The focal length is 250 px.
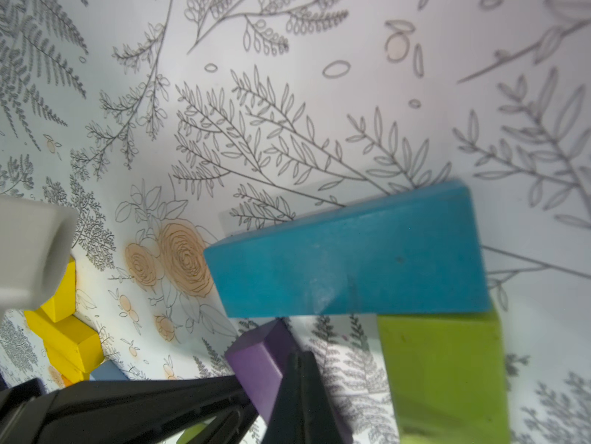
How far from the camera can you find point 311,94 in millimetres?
78

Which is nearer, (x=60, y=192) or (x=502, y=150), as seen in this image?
(x=502, y=150)

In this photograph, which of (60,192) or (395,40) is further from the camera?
(60,192)

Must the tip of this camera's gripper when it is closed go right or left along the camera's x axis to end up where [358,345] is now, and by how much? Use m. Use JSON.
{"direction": "right", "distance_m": 0.023}

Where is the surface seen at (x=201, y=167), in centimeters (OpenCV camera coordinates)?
(-4.0, -2.2, 10.6)

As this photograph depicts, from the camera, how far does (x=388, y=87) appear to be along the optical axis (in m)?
0.068

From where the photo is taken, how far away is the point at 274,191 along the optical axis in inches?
3.68

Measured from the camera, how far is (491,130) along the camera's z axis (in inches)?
2.40

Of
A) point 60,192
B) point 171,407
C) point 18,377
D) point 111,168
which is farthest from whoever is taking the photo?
point 18,377

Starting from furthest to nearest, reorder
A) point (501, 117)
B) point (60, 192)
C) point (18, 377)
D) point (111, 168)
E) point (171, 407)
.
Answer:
point (18, 377), point (60, 192), point (111, 168), point (171, 407), point (501, 117)

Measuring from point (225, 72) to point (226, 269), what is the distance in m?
0.067

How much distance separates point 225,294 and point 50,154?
158 mm

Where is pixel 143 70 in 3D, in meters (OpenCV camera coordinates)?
(-0.064, -0.059, 0.106)

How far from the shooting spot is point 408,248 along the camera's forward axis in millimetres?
63

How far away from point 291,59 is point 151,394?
0.411 feet

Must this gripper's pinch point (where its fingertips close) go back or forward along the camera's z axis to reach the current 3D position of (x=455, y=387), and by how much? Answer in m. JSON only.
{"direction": "back", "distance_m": 0.027}

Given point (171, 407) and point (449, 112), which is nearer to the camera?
point (449, 112)

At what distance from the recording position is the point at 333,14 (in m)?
0.069

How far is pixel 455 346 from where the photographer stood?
0.213 ft

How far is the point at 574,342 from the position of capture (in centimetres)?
6.5

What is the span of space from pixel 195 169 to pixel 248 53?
49mm

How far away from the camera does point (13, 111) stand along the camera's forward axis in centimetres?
16.6

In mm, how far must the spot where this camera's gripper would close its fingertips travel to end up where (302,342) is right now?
14

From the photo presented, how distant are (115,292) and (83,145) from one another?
0.302ft

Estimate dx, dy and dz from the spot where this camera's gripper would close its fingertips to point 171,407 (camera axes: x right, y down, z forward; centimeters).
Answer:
(-5.0, 1.6, 0.2)

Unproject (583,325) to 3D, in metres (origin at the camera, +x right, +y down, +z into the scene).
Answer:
(0.075, 0.025, 0.063)
